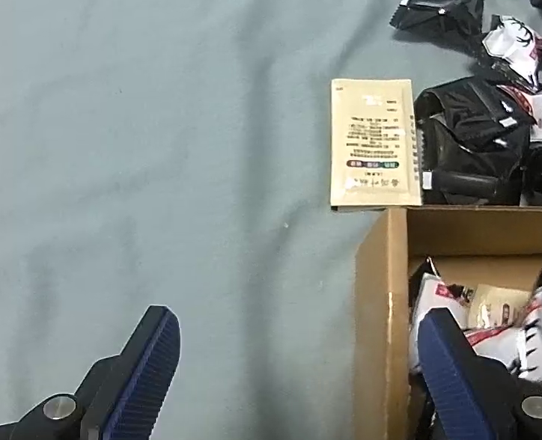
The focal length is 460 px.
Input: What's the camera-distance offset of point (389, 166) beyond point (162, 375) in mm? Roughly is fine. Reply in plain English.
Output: About 135 millimetres.
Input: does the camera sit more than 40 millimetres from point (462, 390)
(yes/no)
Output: Yes
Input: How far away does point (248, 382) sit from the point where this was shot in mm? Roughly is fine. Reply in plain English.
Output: Depth: 215 millimetres.
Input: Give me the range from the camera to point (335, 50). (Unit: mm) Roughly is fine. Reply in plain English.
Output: Its depth is about 278 millimetres.
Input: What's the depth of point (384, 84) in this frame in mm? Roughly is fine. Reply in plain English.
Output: Roughly 255 millimetres.
